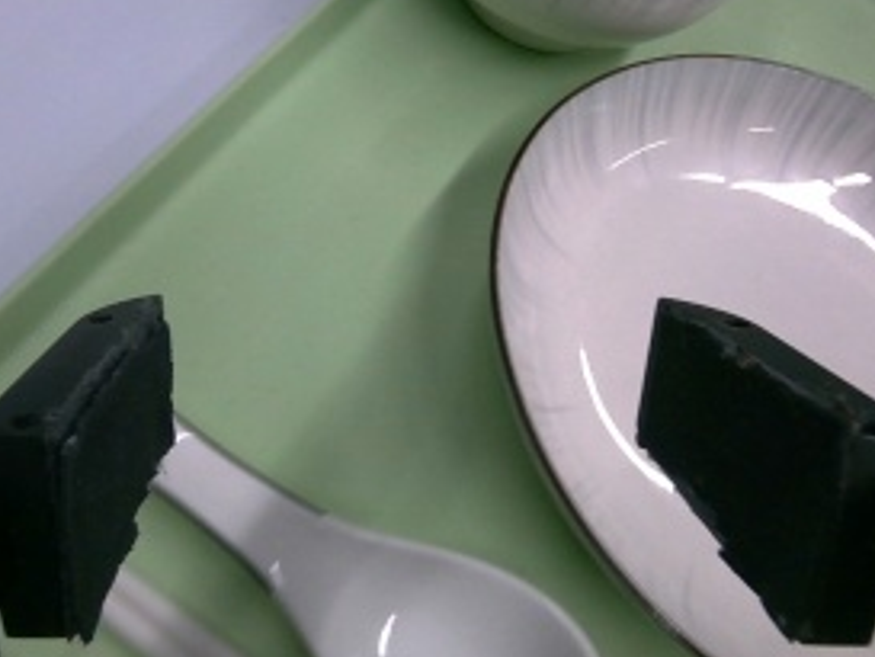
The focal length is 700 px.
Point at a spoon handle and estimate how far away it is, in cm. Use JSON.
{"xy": [245, 511], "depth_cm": 15.3}
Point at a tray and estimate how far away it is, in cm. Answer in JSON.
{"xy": [302, 222], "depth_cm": 19.4}
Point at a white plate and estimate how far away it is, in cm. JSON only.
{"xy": [729, 187], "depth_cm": 22.3}
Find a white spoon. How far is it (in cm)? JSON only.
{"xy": [408, 613], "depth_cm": 15.2}
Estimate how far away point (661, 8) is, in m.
0.19
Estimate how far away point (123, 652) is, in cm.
14.2
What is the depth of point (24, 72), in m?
0.20
